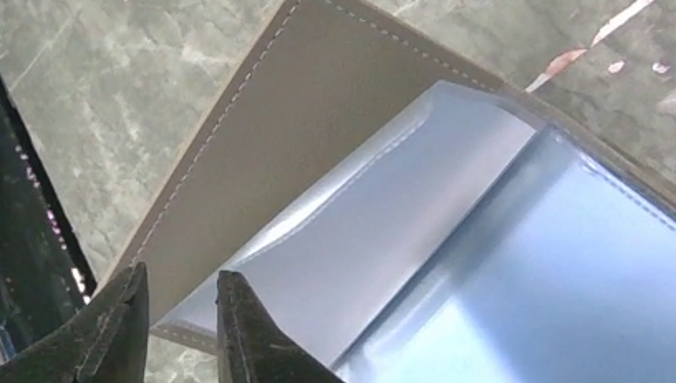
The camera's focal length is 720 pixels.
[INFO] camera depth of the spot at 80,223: 29 cm
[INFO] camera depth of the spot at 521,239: 19 cm
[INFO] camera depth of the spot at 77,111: 28 cm
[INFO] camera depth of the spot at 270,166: 16 cm
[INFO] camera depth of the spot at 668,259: 17 cm
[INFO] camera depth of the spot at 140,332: 13 cm
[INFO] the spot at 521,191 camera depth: 19 cm
